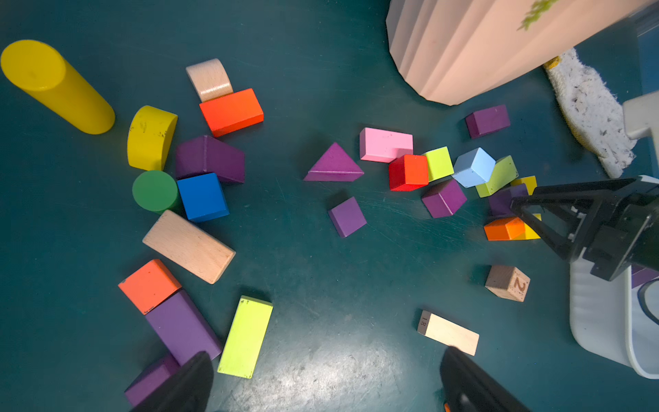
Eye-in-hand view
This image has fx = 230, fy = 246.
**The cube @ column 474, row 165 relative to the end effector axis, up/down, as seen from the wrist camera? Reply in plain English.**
Go 25 millimetres up.

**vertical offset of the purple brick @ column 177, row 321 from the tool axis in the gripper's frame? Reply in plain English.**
It's 61 millimetres down.

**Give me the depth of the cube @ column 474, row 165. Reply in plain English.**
I'd estimate 263 millimetres.

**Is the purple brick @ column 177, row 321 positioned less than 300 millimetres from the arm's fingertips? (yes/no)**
yes

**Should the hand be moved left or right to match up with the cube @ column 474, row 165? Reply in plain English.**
The answer is right.

